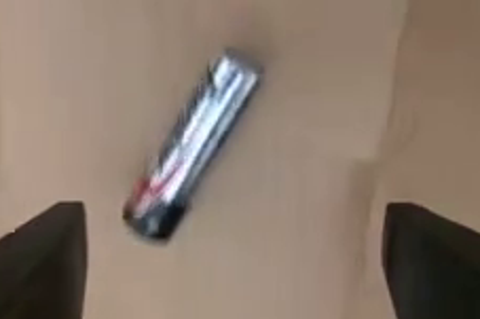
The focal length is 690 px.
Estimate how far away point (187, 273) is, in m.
0.174
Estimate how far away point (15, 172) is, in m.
0.173
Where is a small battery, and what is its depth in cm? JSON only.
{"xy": [157, 201], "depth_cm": 16.4}
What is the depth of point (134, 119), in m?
0.162
